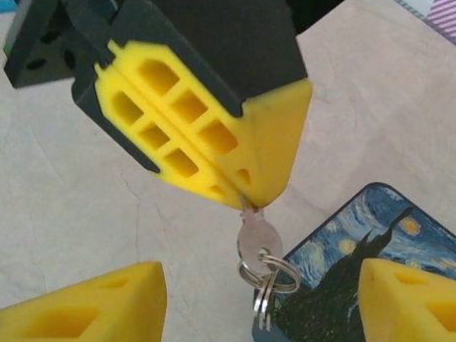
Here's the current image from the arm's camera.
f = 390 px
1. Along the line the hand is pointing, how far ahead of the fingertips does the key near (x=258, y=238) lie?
27 mm
